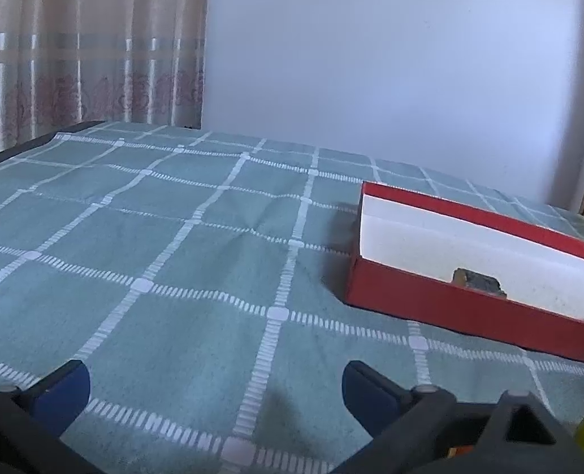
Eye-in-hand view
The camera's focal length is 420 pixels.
What is the depth value of the point at (x=459, y=357)? Answer in a sentence.
Relative to the camera, the point at (x=459, y=357) sits at a depth of 23.9 cm.
Compare the point at (x=241, y=61) with the point at (x=251, y=315): which one is closer to the camera? Answer in a sentence.
The nearer to the camera, of the point at (x=241, y=61) and the point at (x=251, y=315), is the point at (x=251, y=315).
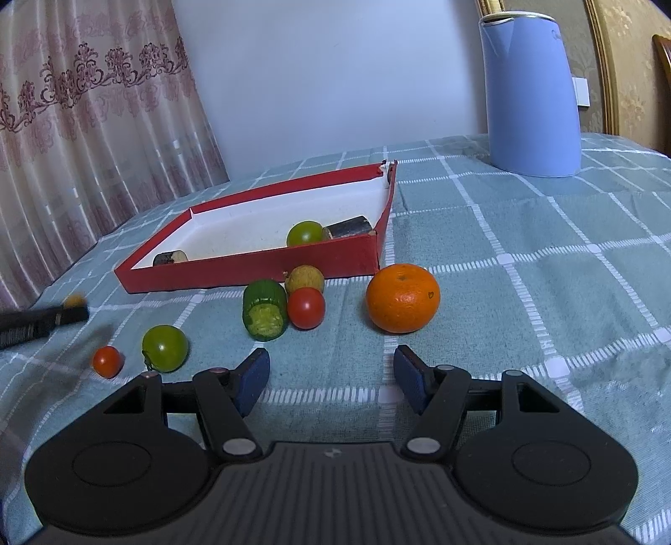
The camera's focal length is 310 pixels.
What is the depth value of the point at (x=220, y=400)? Answer in a sentence.
Relative to the camera, the point at (x=220, y=400) sits at a depth of 7.4 cm.
Compare the point at (x=72, y=318) with the point at (x=84, y=334): which one is closer to the camera? Answer in a sentence.
The nearer to the camera, of the point at (x=72, y=318) and the point at (x=84, y=334), is the point at (x=72, y=318).
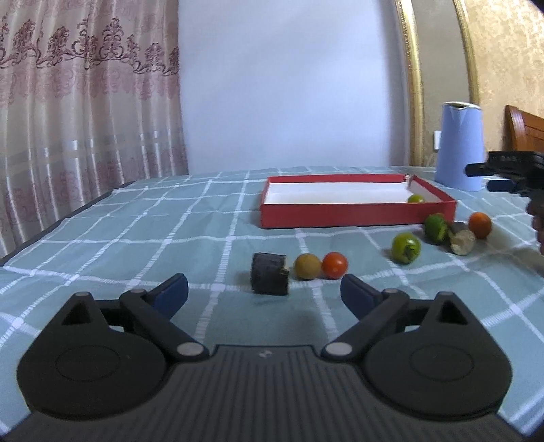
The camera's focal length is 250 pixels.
What is the depth value of the point at (x=130, y=404)? Answer in a sentence.
Relative to the camera, the point at (x=130, y=404) sits at a depth of 3.6 cm.
Compare the point at (x=302, y=262) with the point at (x=310, y=67): which one is closer to the camera? Answer in a sentence.
The nearer to the camera, of the point at (x=302, y=262) and the point at (x=310, y=67), is the point at (x=302, y=262).
